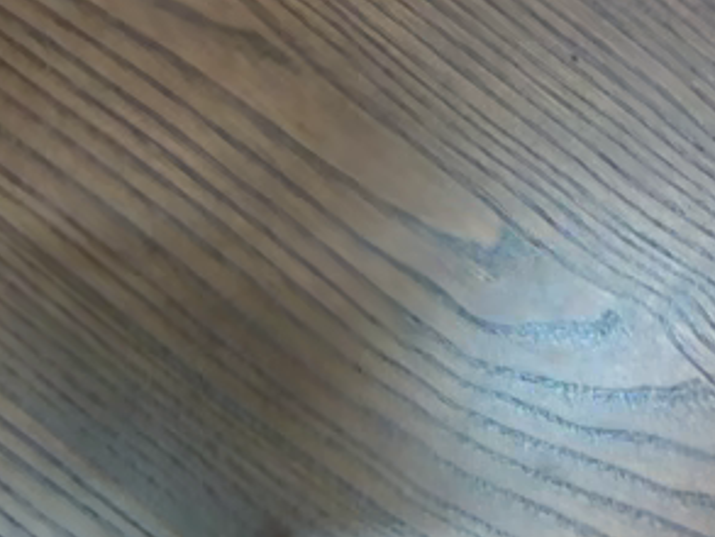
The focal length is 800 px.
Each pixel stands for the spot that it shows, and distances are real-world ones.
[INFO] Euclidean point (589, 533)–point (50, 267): 169 millimeters
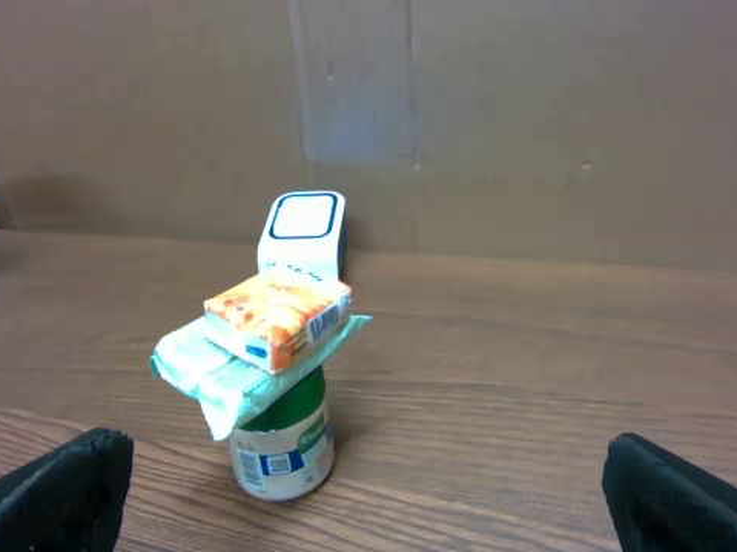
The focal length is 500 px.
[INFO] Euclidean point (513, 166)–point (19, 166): 818 millimeters
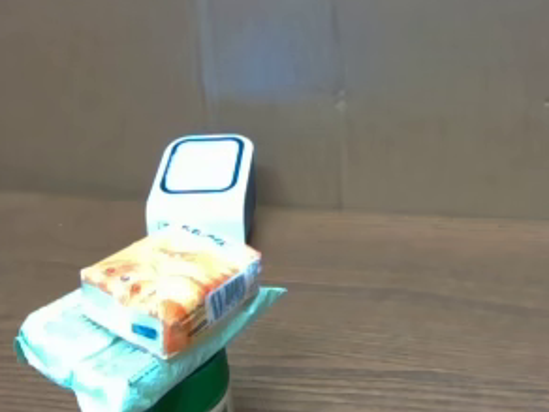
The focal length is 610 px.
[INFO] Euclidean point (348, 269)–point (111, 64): 363 millimeters
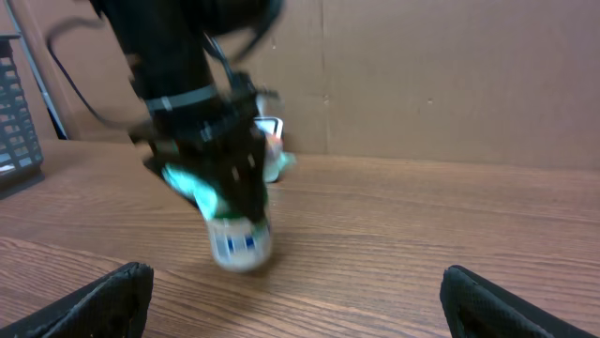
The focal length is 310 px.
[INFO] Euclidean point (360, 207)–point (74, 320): 423 millimeters
